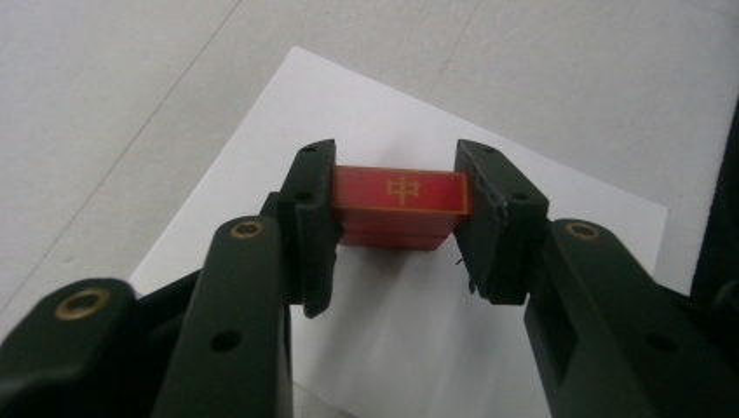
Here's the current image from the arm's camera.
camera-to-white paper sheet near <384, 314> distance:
121 mm
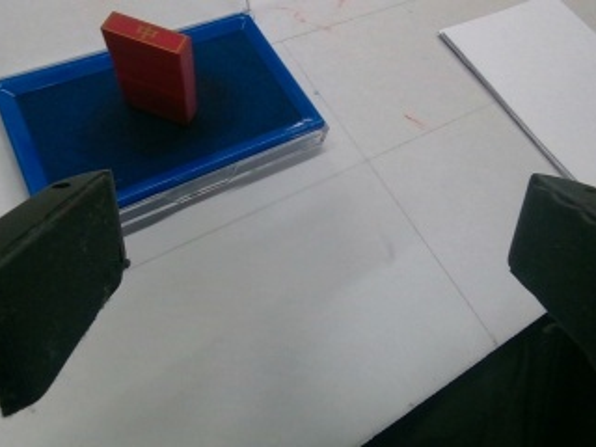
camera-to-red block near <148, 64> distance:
162 mm
